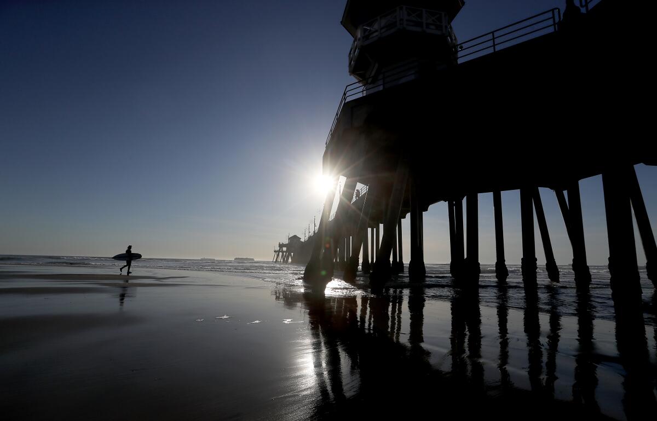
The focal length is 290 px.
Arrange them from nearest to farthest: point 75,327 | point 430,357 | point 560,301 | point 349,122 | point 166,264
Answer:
point 430,357 < point 75,327 < point 560,301 < point 349,122 < point 166,264

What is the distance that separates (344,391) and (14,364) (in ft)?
10.5

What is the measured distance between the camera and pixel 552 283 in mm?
14734

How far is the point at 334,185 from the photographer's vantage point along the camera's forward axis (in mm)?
12906

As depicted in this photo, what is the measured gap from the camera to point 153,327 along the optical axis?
4387 millimetres

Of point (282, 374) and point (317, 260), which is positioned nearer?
point (282, 374)

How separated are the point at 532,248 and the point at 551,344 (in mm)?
8939

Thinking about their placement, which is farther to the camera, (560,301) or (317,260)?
(317,260)

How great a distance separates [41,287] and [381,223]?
20228 mm

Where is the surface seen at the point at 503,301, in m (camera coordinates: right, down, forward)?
(4.80, 2.48, 7.92)

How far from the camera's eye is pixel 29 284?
1176 centimetres

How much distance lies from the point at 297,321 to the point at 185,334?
5.82 feet

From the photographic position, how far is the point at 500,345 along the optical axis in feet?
11.6

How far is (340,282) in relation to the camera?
14375 millimetres

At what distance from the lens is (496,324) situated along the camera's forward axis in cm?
484

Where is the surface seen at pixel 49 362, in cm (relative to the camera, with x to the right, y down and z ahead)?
(-276, 150, 287)

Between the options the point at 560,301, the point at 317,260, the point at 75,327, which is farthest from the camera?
the point at 317,260

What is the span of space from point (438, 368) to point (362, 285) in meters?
10.1

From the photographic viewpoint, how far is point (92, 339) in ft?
12.2

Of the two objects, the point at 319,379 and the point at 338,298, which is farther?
the point at 338,298

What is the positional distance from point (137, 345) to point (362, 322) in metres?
3.25

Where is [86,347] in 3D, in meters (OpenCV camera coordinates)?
(-2.80, 1.59, 3.35)

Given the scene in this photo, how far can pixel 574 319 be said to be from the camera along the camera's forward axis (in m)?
5.34
